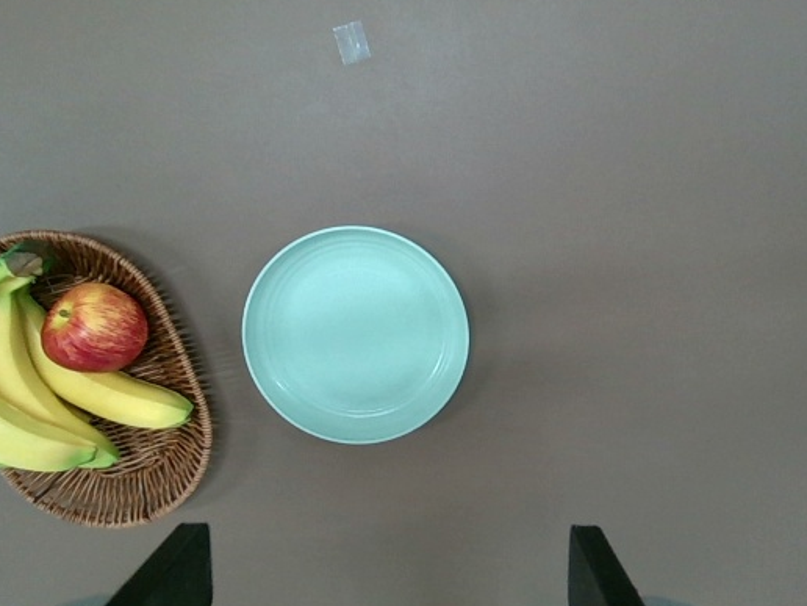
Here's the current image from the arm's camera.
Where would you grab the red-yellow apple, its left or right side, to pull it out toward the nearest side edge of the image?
left
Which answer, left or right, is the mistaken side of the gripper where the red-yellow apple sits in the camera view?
right
